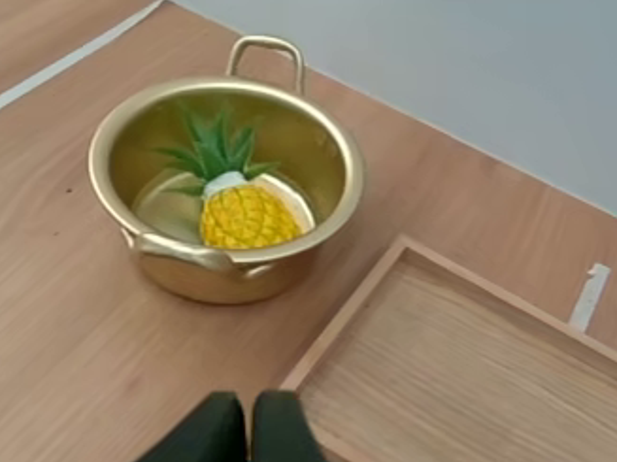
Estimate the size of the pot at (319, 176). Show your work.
True size ≈ 15.9 cm
Opposite edges: (173, 81), (293, 284)
Size in the image = √((293 - 173)² + (284 - 81)²) = 236 px
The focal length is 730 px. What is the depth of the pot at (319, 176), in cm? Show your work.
Distance from the camera = focal length · true size / size in the image = 730 · 15.9 / 236 = 49.2 cm
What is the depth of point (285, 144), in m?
0.517
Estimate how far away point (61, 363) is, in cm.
41.5
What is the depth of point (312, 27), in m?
0.617
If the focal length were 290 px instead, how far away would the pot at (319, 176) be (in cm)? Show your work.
Distance from the camera = focal length · true size / size in the image = 290 · 15.9 / 236 = 19.5 cm
